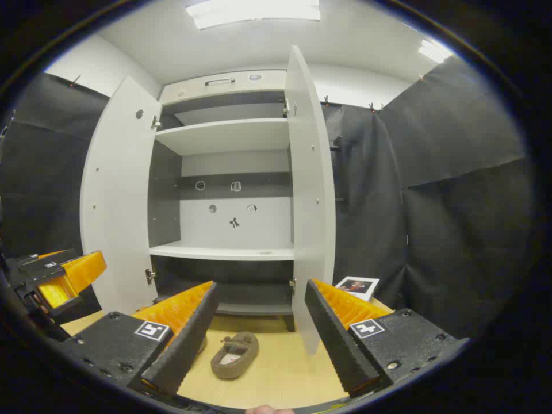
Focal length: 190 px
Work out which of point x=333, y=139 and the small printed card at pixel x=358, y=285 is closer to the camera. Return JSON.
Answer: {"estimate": "small printed card at pixel x=358, y=285"}
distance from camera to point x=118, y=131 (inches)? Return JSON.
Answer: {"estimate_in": 12.2}
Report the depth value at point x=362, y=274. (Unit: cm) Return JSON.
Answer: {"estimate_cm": 102.3}
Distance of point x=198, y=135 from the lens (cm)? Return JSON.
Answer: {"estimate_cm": 56.7}
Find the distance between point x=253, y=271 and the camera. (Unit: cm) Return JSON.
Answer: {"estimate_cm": 71.2}
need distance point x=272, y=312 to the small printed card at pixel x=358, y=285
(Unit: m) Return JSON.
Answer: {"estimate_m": 0.461}
